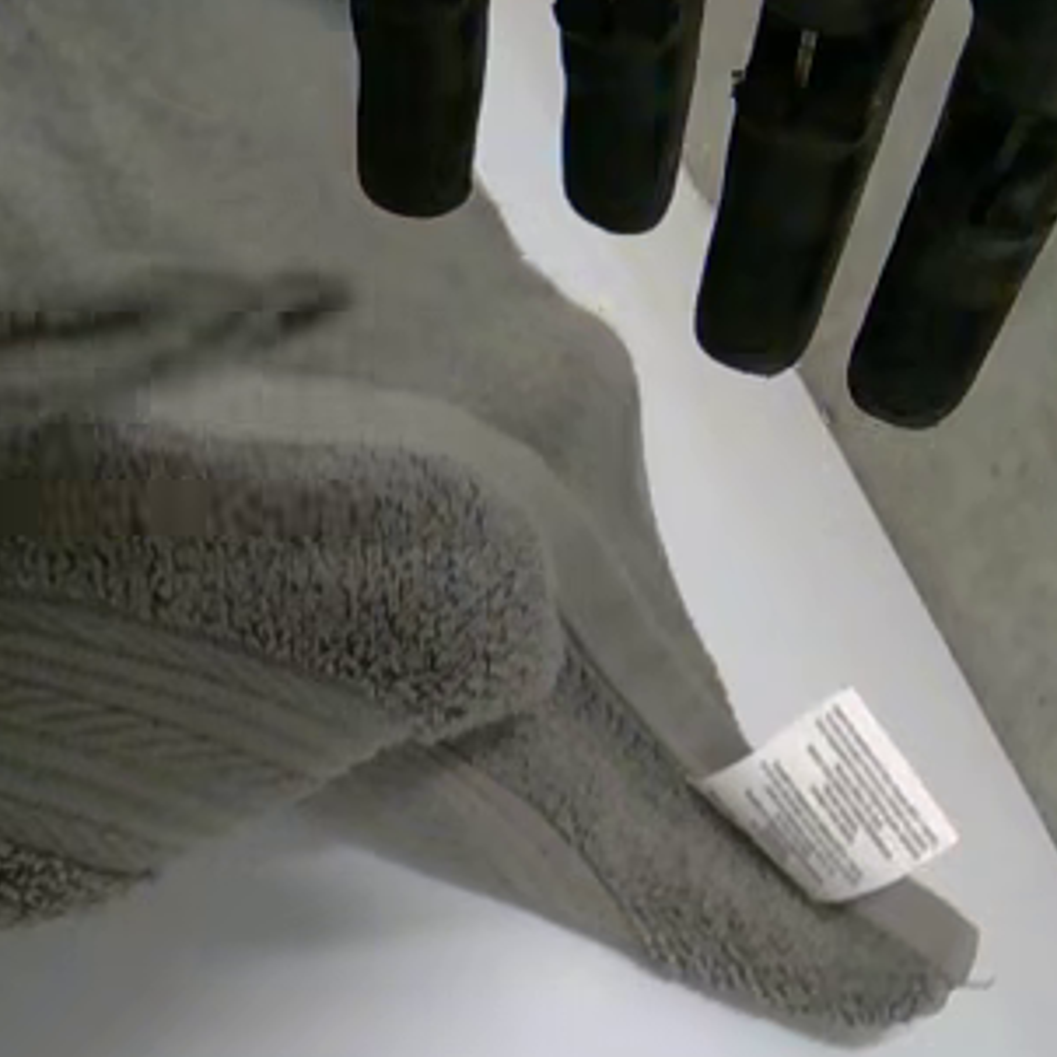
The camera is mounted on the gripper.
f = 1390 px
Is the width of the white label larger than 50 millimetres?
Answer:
nope
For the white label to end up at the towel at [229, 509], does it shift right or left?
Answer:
left
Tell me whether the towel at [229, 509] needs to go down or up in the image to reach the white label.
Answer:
down
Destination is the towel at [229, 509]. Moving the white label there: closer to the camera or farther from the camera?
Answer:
closer
